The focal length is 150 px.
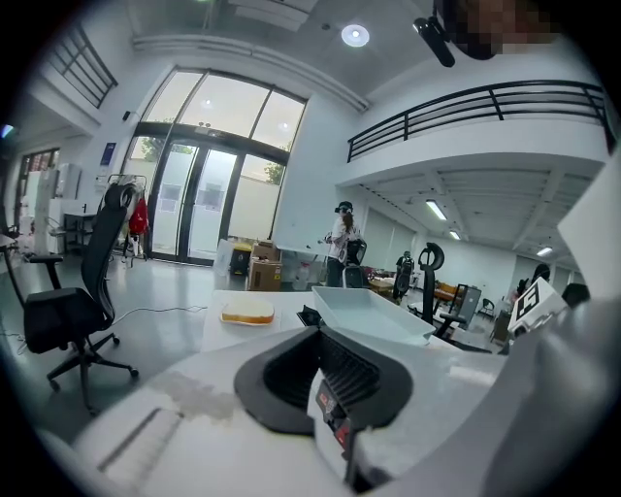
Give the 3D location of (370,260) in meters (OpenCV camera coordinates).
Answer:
(1.627, 0.258, 4.168)

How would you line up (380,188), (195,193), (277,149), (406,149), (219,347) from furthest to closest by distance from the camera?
(380,188), (277,149), (195,193), (406,149), (219,347)

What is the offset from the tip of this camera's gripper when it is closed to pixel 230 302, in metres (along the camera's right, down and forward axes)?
(-0.242, 0.086, 0.251)

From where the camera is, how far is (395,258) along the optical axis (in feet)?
15.454

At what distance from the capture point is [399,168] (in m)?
1.818

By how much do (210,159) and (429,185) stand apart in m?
4.166

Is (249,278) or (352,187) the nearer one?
(249,278)

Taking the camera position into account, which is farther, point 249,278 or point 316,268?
point 316,268

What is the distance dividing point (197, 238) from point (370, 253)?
13.891ft

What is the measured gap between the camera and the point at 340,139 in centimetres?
293.2

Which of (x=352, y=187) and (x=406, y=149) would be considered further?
(x=352, y=187)

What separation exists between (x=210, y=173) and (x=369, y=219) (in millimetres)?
3866

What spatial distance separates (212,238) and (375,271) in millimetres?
4214

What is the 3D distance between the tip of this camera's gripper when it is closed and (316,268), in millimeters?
2797

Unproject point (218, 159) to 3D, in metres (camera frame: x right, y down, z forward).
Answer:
(-1.821, -1.751, 2.213)

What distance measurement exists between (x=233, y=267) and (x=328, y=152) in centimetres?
310.7

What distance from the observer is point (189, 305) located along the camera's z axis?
1.295 m

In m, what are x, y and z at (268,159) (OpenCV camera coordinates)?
(-0.956, -1.893, 2.638)

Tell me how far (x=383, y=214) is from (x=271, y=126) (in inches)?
143.21

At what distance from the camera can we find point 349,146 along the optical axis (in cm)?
306.5

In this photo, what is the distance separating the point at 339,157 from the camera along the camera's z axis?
301.7 centimetres

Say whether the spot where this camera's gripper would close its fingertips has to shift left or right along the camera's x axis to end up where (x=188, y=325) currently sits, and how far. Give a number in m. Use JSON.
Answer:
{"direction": "left", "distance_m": 1.170}

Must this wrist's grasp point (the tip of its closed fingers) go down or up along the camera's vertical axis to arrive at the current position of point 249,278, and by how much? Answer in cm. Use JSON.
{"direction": "down", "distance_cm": 35.7}

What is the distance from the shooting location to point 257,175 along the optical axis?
8.661 ft

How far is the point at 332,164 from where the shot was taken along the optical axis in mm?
2986

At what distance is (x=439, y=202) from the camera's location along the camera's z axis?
8.627ft

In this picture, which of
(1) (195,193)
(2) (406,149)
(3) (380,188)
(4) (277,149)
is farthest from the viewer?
(3) (380,188)
